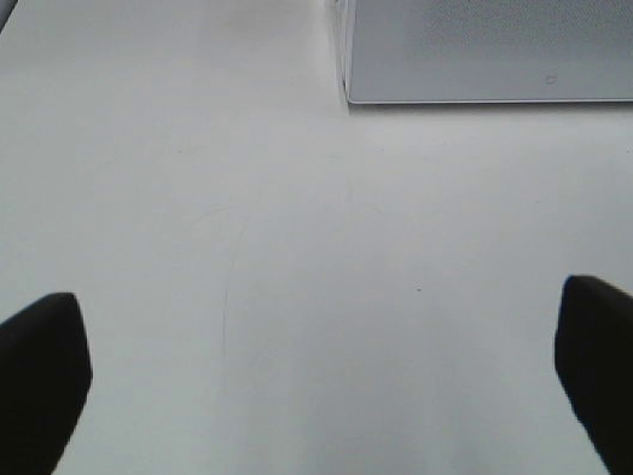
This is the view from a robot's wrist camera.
point (x=137, y=200) range from camera: 468 mm
depth reading for point (x=132, y=192): 473 mm
greater camera distance (point (x=240, y=46), point (x=629, y=197)): point (x=240, y=46)
camera range to point (x=247, y=273): 426 mm
point (x=546, y=297) distance to camera: 413 mm
distance from camera to point (x=550, y=300): 412 mm
Euclidean distance point (x=247, y=273) to point (x=132, y=192): 123 mm
